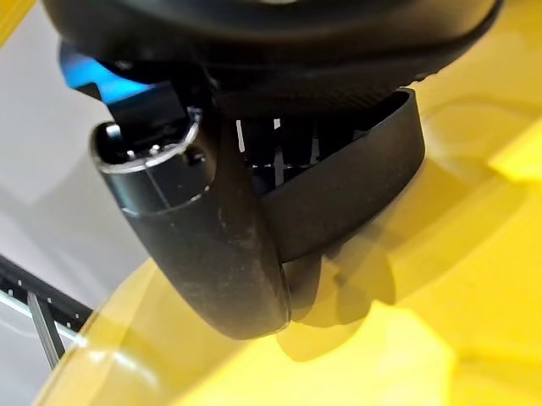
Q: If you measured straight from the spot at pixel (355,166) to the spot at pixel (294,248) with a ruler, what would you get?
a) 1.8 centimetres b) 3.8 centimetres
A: b
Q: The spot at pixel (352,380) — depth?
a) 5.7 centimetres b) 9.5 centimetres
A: b
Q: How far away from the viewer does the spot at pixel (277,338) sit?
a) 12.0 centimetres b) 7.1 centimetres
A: a
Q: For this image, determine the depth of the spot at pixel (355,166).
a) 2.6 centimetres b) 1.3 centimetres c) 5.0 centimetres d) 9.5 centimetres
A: d
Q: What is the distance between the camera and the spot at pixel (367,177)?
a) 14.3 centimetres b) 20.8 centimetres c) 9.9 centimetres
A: c
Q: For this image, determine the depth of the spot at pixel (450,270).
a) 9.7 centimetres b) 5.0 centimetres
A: a
